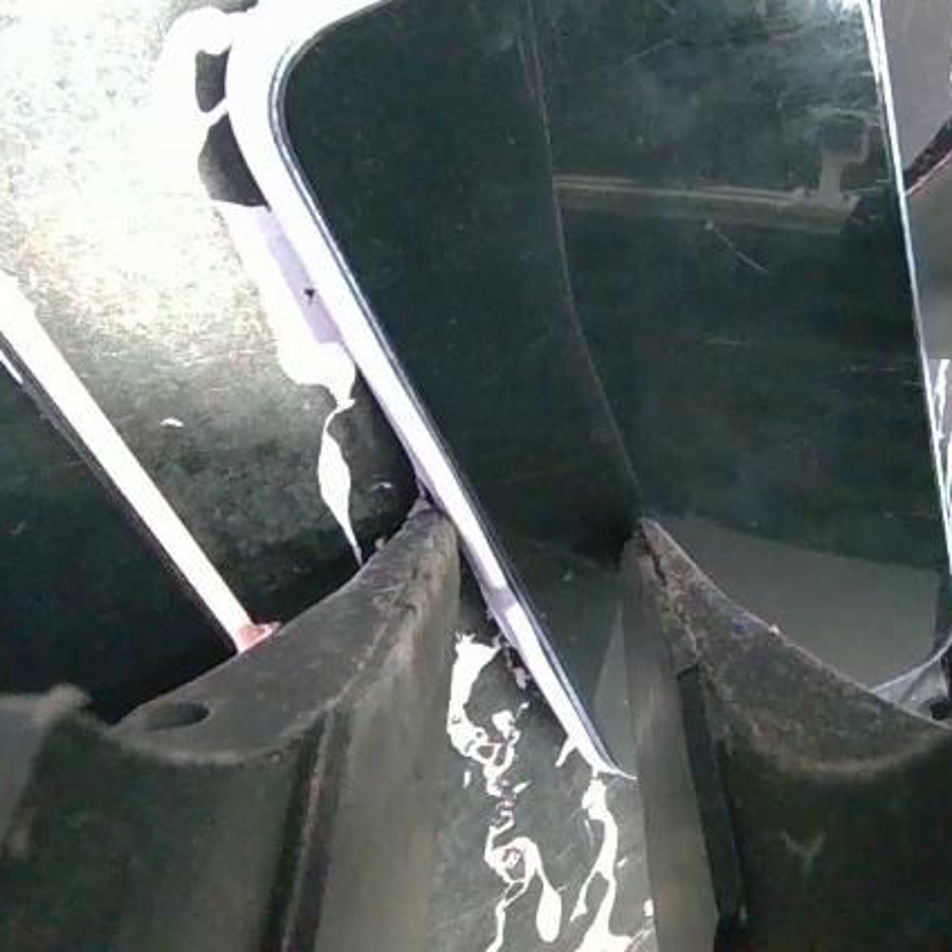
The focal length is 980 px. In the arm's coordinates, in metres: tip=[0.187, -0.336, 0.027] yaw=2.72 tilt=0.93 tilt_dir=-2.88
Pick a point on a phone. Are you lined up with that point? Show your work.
Phone: pixel (553, 97)
Where the gripper would land if it went straight down: (537, 538)
Gap right in the image ≈ 0.000 m
Gap up in the image ≈ 0.064 m
Image right, in the arm's axes = (cos(yaw), sin(yaw)) = (cos(2.72), sin(2.72)) = (-0.912, 0.409)
Image up, in the arm's axes = (-sin(yaw), cos(yaw)) = (-0.409, -0.912)
Move = gap right * image right + gap up * image up = 0.000 * (-0.912, 0.409) + 0.064 * (-0.409, -0.912) = (-0.026, -0.058) m
Goal = tip + move = (0.187, -0.336) + (-0.026, -0.058) = (0.161, -0.394) m
Length of the move = sqrt((-0.026)^2 + (-0.058)^2) = 0.064 m
Lined up (within 0.02 m)? 0.064 >= 0.02, so no
